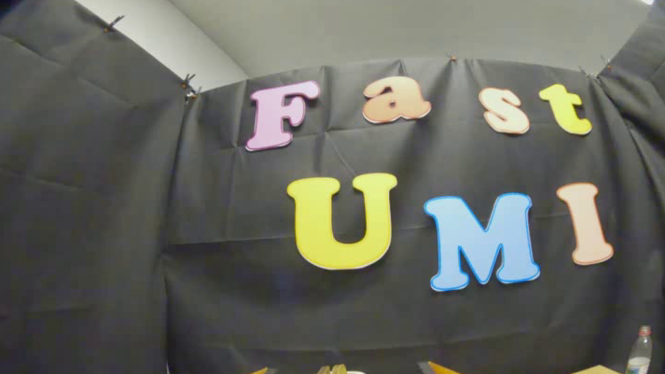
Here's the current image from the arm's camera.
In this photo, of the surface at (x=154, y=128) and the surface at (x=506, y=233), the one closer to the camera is the surface at (x=506, y=233).
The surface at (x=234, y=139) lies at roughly 118.2 centimetres from the camera.
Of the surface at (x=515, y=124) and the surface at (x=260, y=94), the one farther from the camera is the surface at (x=260, y=94).
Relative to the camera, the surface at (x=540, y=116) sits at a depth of 89.0 centimetres.
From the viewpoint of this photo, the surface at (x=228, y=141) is 119.0 centimetres away.
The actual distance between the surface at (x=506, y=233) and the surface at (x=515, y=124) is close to 46.4 centimetres.
